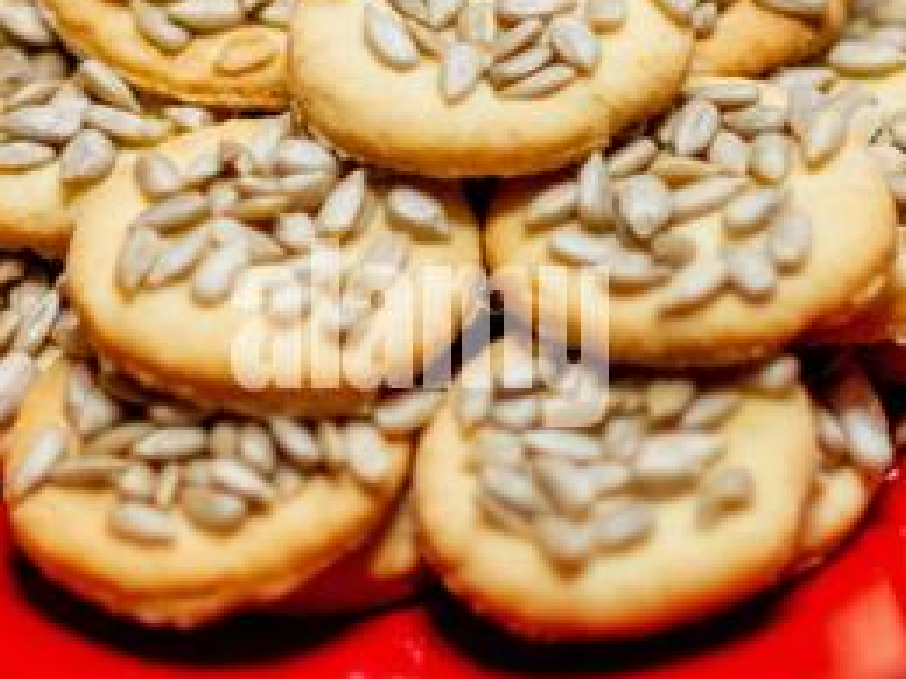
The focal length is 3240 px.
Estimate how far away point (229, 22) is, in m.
0.453
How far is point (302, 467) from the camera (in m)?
0.422
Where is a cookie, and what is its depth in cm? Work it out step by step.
Pixel: (274, 274)
Edge pixels: (71, 260), (480, 285)
Size in the image = sqrt((480 - 71)^2 + (285 - 260)^2) = 410 px
Real size ≈ 5.4 cm
Depth = focal length * real size / size in the image = 3240 * 5.4 / 410 = 42.7 cm
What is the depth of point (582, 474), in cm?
41.6
